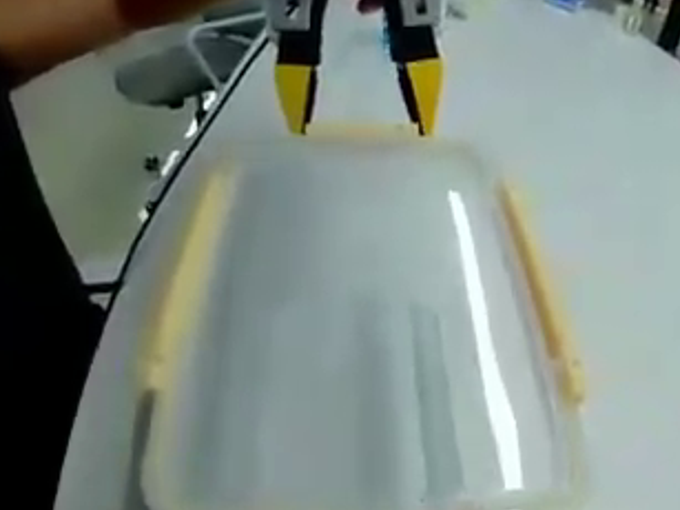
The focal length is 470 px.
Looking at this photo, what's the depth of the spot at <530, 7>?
4.2 feet.

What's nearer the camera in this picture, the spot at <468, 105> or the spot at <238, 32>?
The spot at <468, 105>.

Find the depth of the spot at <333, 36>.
2.8 feet.

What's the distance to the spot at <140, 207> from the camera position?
5.5 feet.

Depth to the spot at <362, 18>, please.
3.2 feet.

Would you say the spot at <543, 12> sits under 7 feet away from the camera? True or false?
True.

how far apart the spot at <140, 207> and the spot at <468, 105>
4.6 feet.

